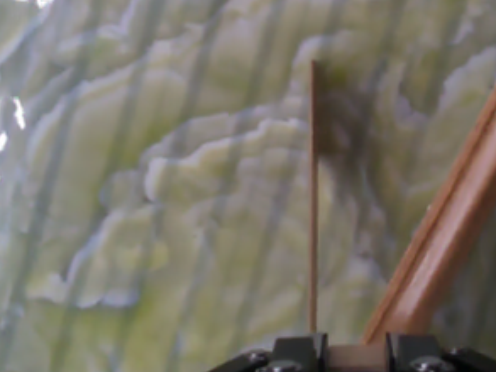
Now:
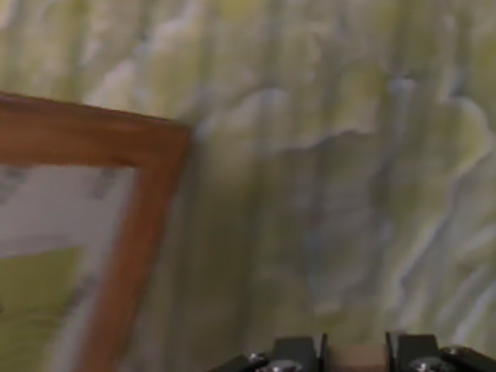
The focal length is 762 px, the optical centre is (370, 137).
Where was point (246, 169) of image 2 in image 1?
out of view
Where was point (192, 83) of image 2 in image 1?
out of view
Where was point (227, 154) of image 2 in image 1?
out of view
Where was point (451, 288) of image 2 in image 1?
out of view
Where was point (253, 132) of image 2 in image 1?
out of view
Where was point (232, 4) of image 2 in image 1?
out of view
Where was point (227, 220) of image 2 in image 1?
out of view
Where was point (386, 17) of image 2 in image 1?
out of view
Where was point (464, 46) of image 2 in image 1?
out of view
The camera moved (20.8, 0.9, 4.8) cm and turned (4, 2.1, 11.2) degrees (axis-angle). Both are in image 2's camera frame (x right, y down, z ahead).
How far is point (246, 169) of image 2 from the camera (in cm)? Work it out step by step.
Match in image 1: out of view, so can't triangulate
Depth ≈ 48.4 cm
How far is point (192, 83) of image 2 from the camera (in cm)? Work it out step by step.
Match in image 1: out of view, so can't triangulate
Depth ≈ 48.3 cm
